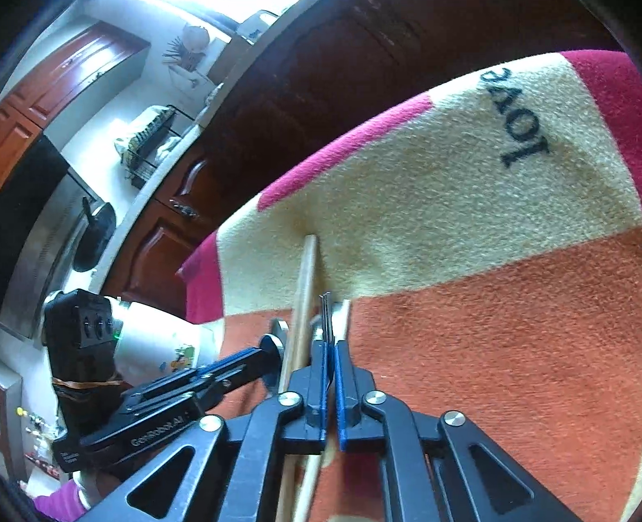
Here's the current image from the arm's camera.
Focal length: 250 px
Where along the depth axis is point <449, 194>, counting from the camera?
10.1 cm

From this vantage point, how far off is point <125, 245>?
66.5 cm

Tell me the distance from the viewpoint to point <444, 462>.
5.0 cm

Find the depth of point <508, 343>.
7.2 cm

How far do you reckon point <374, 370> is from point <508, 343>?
6.5 cm

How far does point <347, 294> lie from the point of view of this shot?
14.8 cm

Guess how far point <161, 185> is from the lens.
77.7 cm

